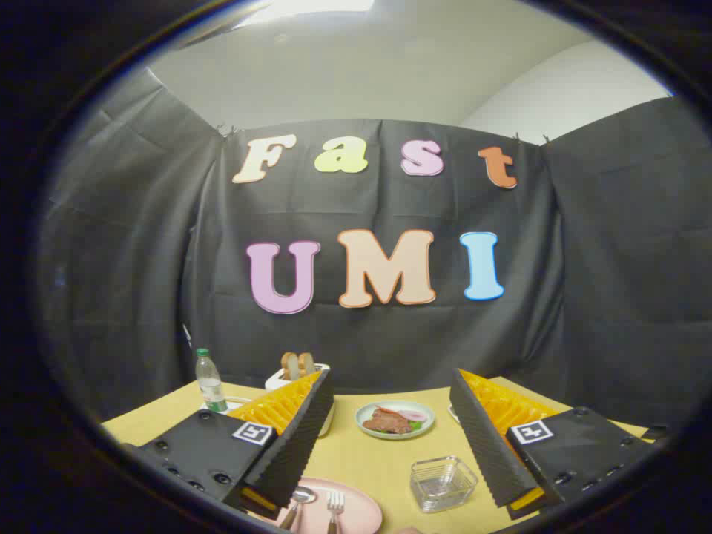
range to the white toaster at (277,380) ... 0.472 meters
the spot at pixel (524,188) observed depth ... 0.846 meters
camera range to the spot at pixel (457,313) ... 0.787 meters
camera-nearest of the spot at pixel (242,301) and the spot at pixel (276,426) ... The spot at pixel (276,426)
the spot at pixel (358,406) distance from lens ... 0.599 meters
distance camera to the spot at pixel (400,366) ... 0.773 meters
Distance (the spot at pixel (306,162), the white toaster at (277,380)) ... 0.942 meters
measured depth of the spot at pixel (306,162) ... 0.959 meters
